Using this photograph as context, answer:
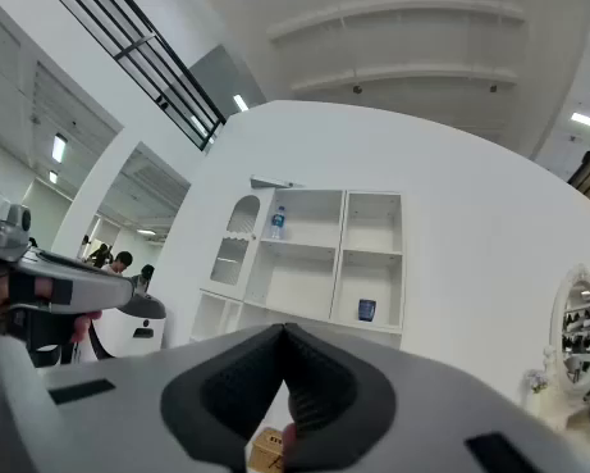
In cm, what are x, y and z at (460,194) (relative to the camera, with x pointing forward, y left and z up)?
(96.4, -100.7, 25.2)

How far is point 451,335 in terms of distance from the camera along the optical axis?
72.0cm

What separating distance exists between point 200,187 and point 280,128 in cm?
108.7

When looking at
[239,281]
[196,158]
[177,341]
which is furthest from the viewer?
[196,158]

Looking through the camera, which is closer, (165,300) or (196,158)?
(165,300)

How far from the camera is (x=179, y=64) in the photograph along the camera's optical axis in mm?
1923

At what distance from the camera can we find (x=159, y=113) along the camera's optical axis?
1720 mm

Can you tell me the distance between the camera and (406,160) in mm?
1191

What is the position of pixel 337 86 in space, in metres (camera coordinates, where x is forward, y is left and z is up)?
(3.589, -0.958, 3.303)

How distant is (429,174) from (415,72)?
12.665 ft

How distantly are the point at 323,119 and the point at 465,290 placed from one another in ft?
5.86

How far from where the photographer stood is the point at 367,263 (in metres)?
0.96

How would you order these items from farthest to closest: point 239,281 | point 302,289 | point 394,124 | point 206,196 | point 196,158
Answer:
point 196,158 > point 206,196 > point 394,124 > point 302,289 > point 239,281

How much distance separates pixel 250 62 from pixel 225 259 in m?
3.76

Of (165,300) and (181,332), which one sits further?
(165,300)

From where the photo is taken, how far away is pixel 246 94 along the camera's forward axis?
3391mm

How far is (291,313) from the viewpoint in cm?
79.2

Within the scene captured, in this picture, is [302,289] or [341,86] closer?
[302,289]

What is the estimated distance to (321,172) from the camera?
4.566 feet

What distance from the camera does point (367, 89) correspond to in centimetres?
346.0

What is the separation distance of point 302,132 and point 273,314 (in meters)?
1.60

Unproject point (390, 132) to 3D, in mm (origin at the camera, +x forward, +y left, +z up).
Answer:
(1354, -775, 827)

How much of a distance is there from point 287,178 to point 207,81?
347.0 centimetres
